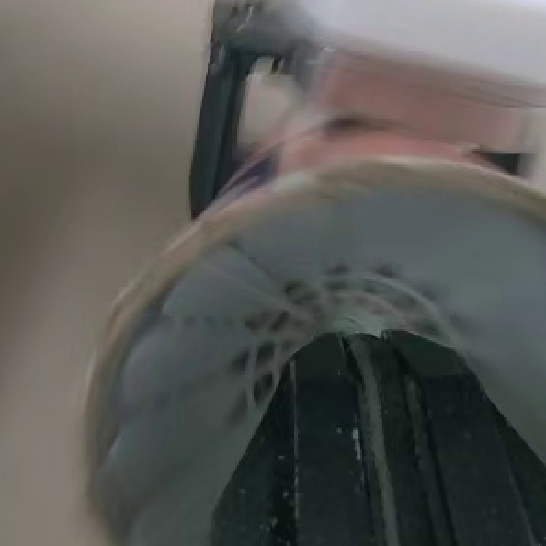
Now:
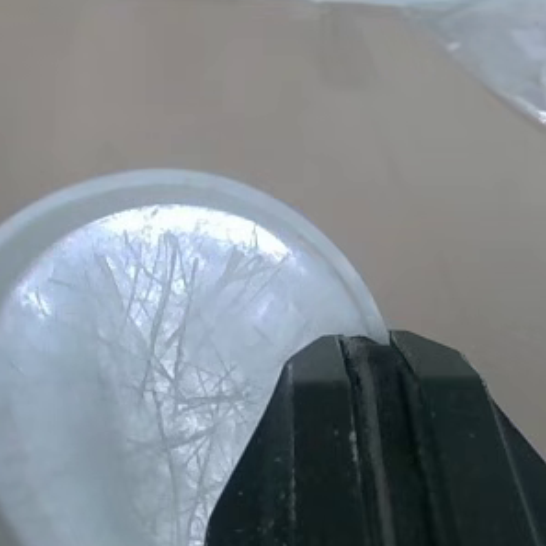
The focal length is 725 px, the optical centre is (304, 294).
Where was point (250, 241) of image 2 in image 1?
moved
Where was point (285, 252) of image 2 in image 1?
moved
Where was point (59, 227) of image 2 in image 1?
moved
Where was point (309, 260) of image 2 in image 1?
moved
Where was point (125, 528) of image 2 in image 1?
moved
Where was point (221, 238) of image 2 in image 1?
moved
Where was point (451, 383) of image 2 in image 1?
on the gripper
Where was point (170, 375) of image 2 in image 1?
out of view
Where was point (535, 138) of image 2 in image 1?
out of view
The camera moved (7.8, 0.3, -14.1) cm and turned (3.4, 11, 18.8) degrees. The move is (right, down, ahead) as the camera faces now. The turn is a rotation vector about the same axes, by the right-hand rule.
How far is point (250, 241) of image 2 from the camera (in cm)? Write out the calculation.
Match in image 1: it moved, so can't triangulate
Depth ≈ 11.3 cm
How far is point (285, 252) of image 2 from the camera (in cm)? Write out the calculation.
Match in image 1: it moved, so can't triangulate
Depth ≈ 11.1 cm
